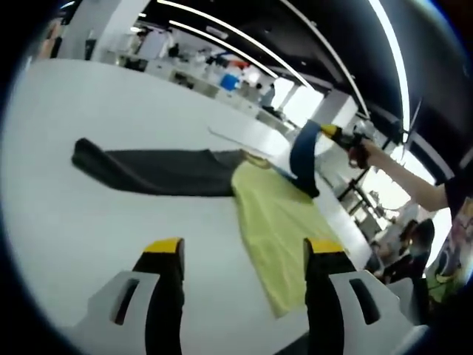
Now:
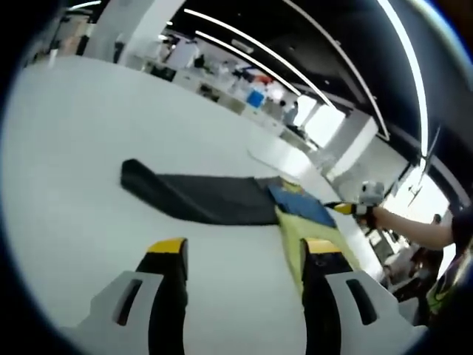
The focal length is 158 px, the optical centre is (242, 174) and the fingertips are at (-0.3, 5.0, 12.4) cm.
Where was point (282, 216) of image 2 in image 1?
[239, 188]
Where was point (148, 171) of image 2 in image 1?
[95, 148]
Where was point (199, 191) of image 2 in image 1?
[142, 164]
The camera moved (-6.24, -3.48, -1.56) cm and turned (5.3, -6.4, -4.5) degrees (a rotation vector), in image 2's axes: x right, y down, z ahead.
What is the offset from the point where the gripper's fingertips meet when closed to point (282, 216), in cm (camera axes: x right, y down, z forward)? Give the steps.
Match in image 1: (239, 188)
Lens distortion: too large to triangulate
Depth: about 33.9 cm
Right of the camera: about 9.0 cm
Down from the camera: about 9.5 cm
Offset = (right, down, depth) - fingertips = (9.0, 9.5, 33.9) - (-0.3, 5.0, 12.4) = (9.3, 4.5, 21.5) cm
If I closed now, would that point be between the fingertips? no
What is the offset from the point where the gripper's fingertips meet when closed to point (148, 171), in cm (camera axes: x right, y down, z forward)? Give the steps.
Match in image 1: (95, 148)
Lens distortion: too large to triangulate
Depth: about 20.3 cm
Right of the camera: about -13.9 cm
Down from the camera: about -0.3 cm
Offset = (right, down, depth) - fingertips = (-13.9, -0.3, 20.3) - (-0.3, 5.0, 12.4) = (-13.6, -5.3, 7.9) cm
If I closed now, would that point be between the fingertips? no
